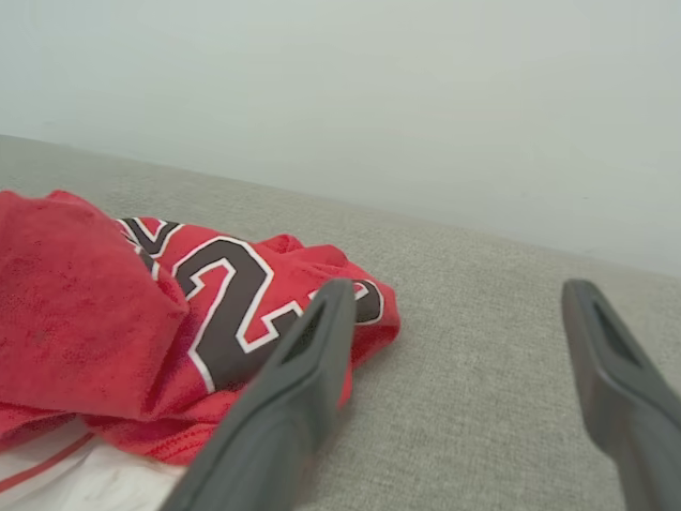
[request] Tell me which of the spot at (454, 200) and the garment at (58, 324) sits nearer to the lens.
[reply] garment at (58, 324)
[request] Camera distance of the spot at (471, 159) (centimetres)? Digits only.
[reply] 58.1
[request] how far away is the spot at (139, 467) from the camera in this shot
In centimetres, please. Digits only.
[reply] 20.0
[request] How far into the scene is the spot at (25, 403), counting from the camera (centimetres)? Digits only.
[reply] 19.7
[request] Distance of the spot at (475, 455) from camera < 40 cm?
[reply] Yes
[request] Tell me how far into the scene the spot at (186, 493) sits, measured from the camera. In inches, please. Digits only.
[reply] 2.8
